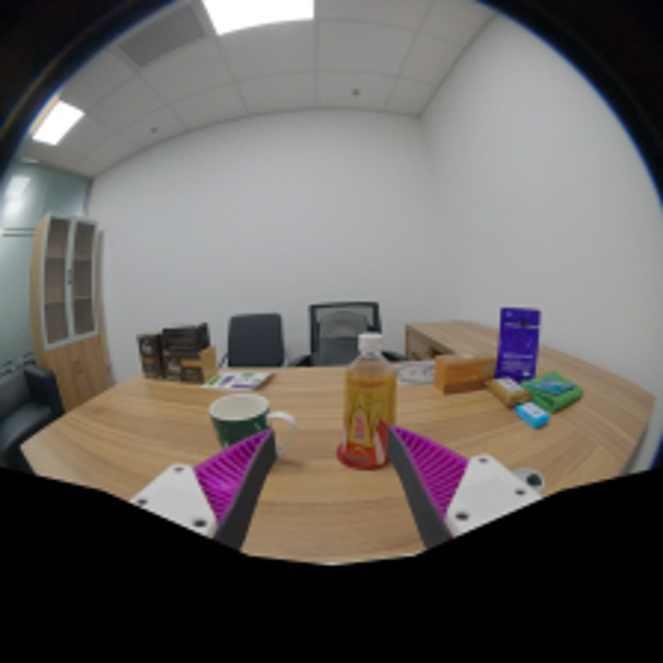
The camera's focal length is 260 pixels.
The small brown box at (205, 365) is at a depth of 675 mm.
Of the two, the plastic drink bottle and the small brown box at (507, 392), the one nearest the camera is the plastic drink bottle.
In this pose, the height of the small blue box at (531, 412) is 23 mm.
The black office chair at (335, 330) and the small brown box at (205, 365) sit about 831 mm from each other.
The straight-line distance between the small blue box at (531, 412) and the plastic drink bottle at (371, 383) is 344 mm.
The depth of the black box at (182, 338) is 643 mm.
